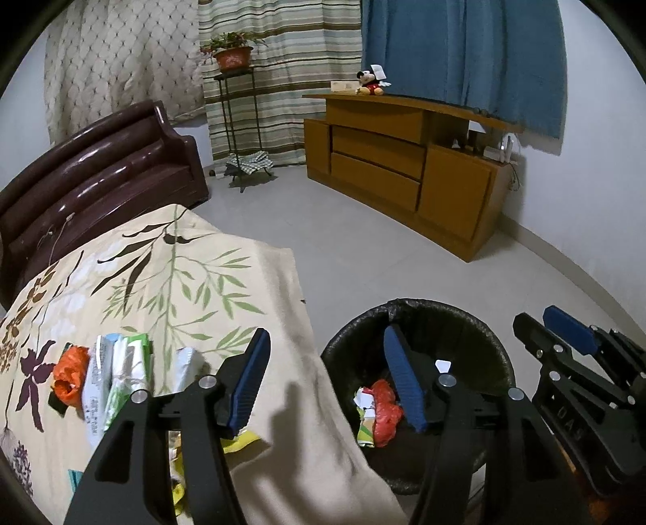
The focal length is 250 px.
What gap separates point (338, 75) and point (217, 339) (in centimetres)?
213.4

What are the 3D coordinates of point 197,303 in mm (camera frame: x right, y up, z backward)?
(-111, -28, -191)

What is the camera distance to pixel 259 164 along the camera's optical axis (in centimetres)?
174.3

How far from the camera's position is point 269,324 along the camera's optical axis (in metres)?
0.18

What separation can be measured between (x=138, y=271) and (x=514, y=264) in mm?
1497

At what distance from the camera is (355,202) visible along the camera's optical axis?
1544 millimetres

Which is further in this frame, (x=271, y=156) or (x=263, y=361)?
(x=271, y=156)

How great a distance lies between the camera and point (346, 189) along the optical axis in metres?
1.57

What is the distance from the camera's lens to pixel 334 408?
0.16 meters

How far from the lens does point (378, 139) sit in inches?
45.00

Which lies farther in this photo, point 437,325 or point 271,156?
point 271,156

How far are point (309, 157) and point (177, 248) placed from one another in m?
1.65

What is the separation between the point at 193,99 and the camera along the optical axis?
1573mm

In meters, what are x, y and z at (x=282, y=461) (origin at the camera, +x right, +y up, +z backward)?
(-0.024, -0.104, -0.105)

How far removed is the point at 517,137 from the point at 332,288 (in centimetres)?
134.8

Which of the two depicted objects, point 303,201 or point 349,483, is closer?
point 349,483

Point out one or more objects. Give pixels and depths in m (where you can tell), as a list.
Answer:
- plant stand [229,121]: 1.638 m
- yellow-green wrapper [365,432]: 0.250 m
- floral tablecloth [162,283]: 0.212 m
- orange wrapper [71,374]
- red wrapper [386,412]: 0.281 m
- plush toy [370,83]: 1.135 m

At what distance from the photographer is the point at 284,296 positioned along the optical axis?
0.22 metres
